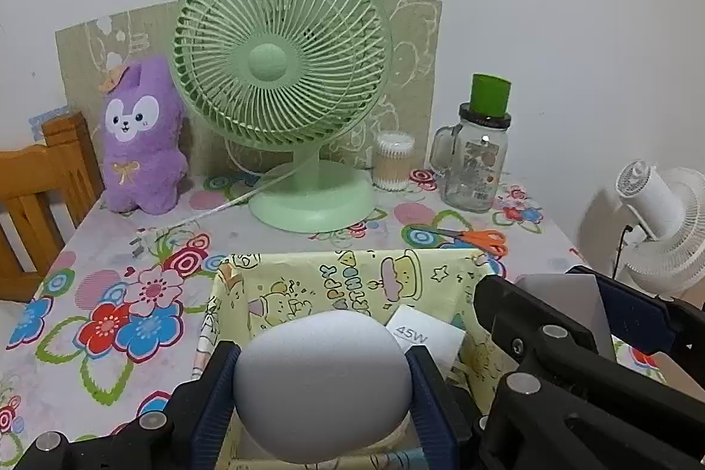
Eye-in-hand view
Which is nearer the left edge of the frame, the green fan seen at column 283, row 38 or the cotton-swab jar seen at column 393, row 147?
the green fan
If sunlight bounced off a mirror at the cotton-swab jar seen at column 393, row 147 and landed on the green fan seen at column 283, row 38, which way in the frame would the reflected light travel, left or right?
left
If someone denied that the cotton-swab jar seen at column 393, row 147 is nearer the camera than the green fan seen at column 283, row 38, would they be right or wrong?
right
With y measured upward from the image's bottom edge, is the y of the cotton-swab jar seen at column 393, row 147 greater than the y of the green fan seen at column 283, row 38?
no
